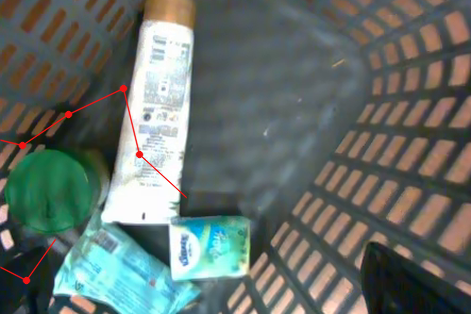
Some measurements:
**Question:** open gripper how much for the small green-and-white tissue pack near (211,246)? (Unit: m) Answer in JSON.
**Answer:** {"answer_m": 0.075}

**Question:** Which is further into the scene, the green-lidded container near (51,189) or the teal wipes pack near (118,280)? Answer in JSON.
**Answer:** {"answer": "teal wipes pack"}

